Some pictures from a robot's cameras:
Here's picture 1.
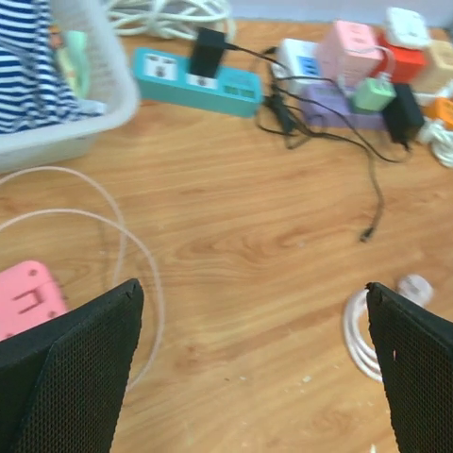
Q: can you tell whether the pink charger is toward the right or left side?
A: left
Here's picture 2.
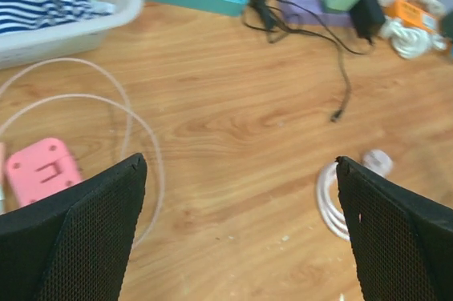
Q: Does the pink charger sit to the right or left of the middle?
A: left
